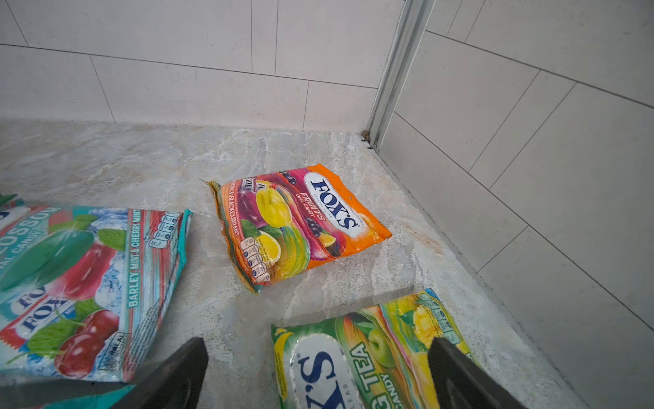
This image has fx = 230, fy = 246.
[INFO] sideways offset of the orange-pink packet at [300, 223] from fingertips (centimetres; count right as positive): -1
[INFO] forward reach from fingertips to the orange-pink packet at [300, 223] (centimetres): 13
